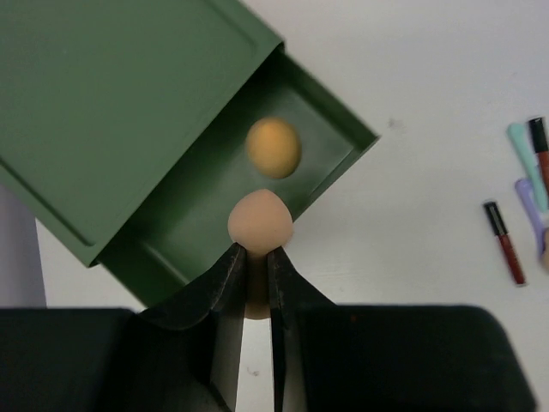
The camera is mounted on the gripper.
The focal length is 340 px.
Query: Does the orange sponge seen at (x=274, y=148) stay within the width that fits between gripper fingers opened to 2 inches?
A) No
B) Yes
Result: B) Yes
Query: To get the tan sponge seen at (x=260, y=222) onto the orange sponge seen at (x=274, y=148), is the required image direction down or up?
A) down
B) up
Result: B) up
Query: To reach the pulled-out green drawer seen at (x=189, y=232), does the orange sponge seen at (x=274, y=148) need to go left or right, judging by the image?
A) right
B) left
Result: B) left
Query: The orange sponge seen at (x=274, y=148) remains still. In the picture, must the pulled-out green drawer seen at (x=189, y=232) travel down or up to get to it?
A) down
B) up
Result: B) up
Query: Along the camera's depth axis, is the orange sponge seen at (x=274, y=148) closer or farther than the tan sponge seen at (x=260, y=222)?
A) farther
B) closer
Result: A) farther
